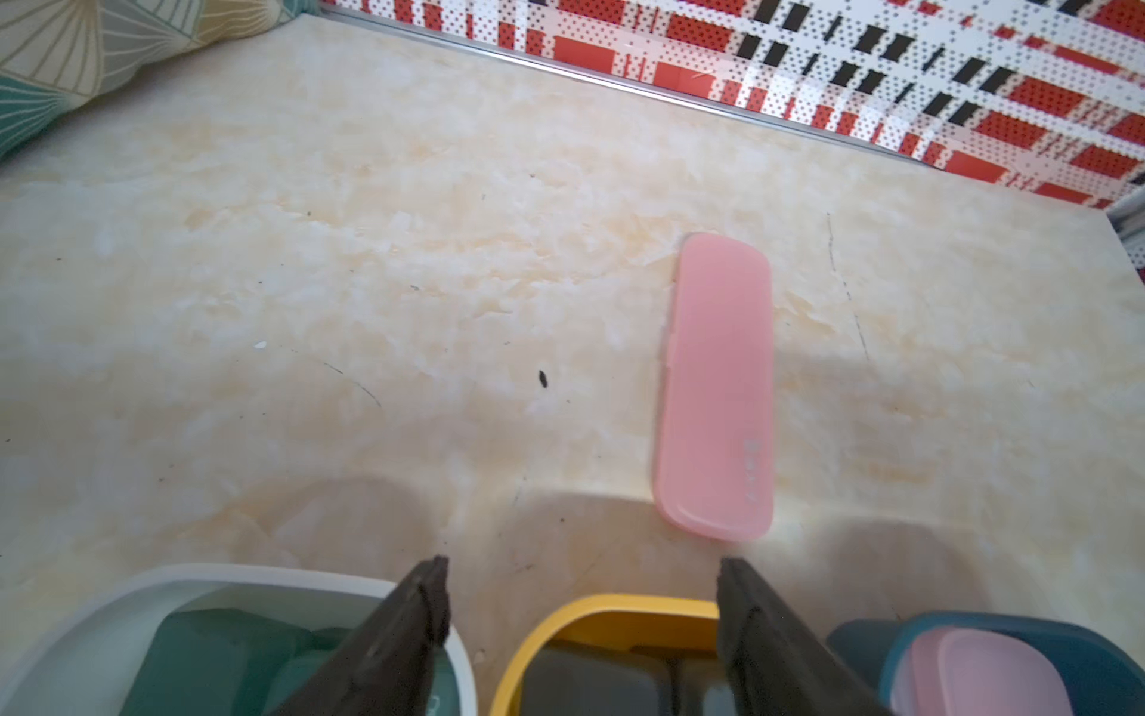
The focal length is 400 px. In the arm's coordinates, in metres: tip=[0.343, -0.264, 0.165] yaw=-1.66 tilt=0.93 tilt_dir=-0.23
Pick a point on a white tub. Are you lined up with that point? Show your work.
White tub: at (105, 645)
Where the gripper would land, going straight down: (530, 570)
Gap right in the image ≈ -0.163 m
Gap up in the image ≈ -0.021 m
Image right, in the arm's axes = (cos(yaw), sin(yaw)) = (cos(-1.66), sin(-1.66)) = (-0.089, -0.996)
Image up, in the arm's axes = (-sin(yaw), cos(yaw)) = (0.996, -0.089)
Move = gap right × image right + gap up × image up = -0.163 × (-0.089, -0.996) + (-0.021) × (0.996, -0.089) = (-0.006, 0.164) m
New position = tip + move = (0.343, -0.264) + (-0.006, 0.164) = (0.337, -0.100) m
Distance to move = √((-0.006)² + 0.164²) = 0.164 m
Lined up (within 0.02 m)? 0.164 ≥ 0.02, so no
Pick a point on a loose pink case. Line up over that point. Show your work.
Loose pink case: at (715, 390)
Where the gripper would land, going straight down: (530, 570)
Gap right in the image ≈ 0.122 m
Gap up in the image ≈ 0.103 m
Image right, in the arm's axes = (cos(yaw), sin(yaw)) = (cos(-1.66), sin(-1.66)) = (-0.089, -0.996)
Image up, in the arm's axes = (-sin(yaw), cos(yaw)) = (0.996, -0.089)
Move = gap right × image right + gap up × image up = 0.122 × (-0.089, -0.996) + 0.103 × (0.996, -0.089) = (0.092, -0.131) m
New position = tip + move = (0.343, -0.264) + (0.092, -0.131) = (0.435, -0.395) m
Distance to move = √(0.092² + (-0.131)²) = 0.160 m
Lined up before the move (within 0.02 m)? 0.160 ≥ 0.02, so no
